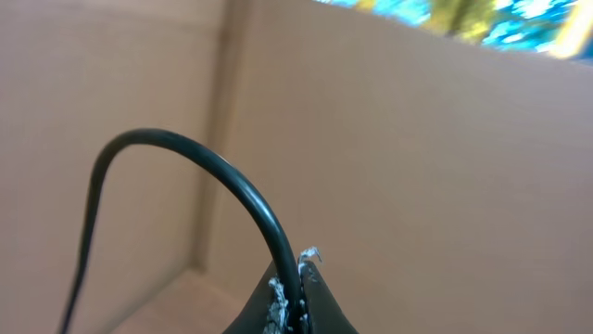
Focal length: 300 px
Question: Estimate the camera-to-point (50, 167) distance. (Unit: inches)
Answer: 18

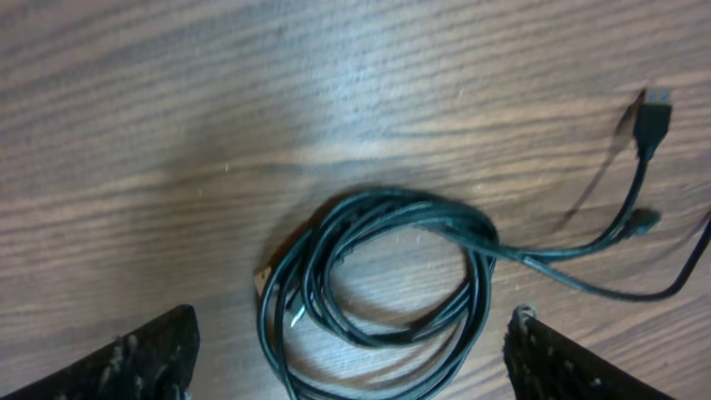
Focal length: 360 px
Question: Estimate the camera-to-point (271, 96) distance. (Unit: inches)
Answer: 7

